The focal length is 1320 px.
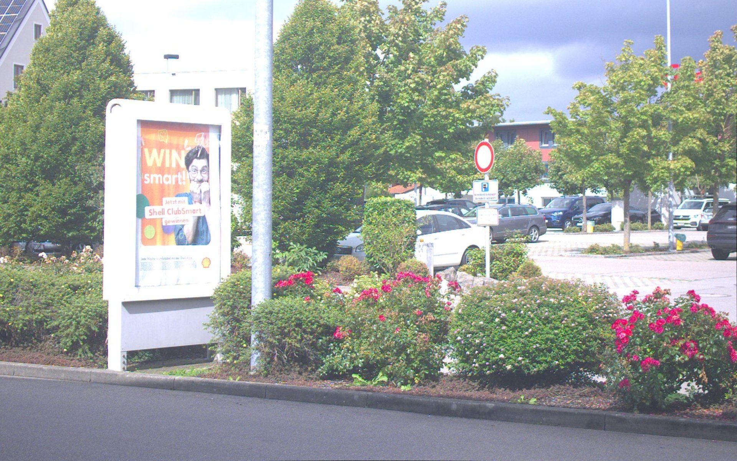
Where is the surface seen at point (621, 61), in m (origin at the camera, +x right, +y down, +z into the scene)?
(7.50, -4.79, 38.57)

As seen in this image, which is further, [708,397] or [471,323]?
[471,323]

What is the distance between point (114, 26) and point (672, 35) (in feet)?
56.6

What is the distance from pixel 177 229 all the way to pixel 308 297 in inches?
80.6

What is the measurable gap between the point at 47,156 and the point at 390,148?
944cm

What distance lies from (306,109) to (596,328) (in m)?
16.7

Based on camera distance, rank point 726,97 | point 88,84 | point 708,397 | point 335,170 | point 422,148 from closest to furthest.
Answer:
point 708,397 → point 335,170 → point 422,148 → point 88,84 → point 726,97

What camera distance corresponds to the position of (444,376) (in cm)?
1079

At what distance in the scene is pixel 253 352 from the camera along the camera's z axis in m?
13.0

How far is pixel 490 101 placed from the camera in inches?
1232

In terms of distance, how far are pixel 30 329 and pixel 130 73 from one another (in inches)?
819

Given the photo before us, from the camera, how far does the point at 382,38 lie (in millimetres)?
31276

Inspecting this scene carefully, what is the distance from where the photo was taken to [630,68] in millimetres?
38590

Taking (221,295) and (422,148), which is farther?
(422,148)

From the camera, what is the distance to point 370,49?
2744 cm

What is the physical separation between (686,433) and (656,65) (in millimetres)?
31321

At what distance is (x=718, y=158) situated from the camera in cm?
4233

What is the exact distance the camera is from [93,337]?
13.6m

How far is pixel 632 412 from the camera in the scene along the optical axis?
381 inches

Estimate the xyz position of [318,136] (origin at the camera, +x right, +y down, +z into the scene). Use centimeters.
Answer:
(-95, -178, 2654)

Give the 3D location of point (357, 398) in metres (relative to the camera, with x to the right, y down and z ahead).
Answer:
(-0.07, 1.36, 10.43)

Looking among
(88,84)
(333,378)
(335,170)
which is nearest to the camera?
(333,378)

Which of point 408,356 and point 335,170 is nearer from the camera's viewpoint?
point 408,356
